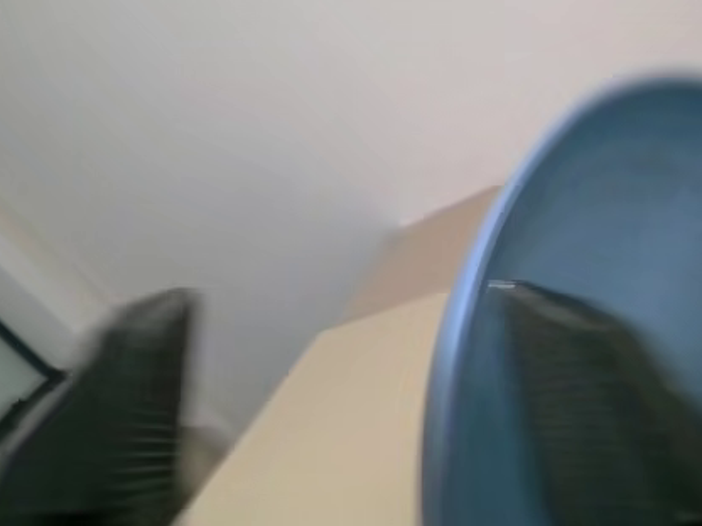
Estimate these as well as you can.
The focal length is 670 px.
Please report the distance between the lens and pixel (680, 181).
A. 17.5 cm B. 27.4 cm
A.
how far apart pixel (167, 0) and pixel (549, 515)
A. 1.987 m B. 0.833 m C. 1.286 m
B.
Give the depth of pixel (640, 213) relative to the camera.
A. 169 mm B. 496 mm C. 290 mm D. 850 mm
A.
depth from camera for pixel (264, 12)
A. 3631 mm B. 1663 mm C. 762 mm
C.
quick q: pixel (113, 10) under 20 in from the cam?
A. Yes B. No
B.
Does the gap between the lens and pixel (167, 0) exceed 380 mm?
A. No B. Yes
B.
